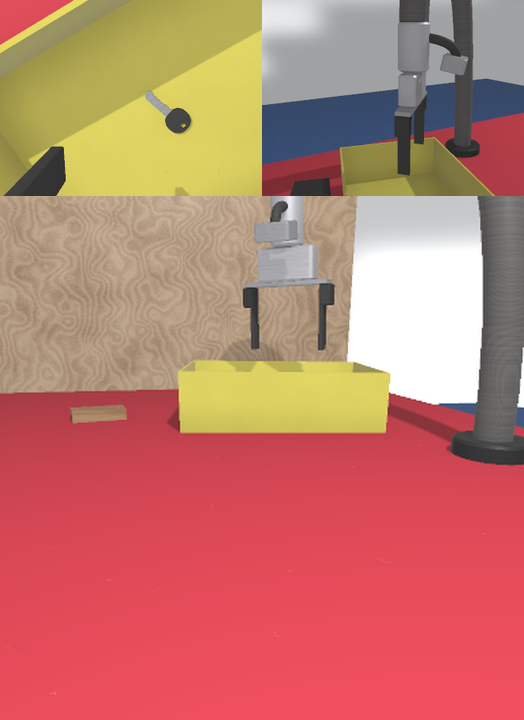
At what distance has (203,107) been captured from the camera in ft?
0.822

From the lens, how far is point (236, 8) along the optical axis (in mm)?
233

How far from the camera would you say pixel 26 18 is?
0.253 meters

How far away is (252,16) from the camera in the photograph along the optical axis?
0.233 meters

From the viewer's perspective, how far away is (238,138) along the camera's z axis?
9.96 inches

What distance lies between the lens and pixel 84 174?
27.3cm

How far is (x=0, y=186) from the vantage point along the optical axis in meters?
0.237

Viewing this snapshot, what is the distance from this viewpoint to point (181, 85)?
0.249 meters

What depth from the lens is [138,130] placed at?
260 mm
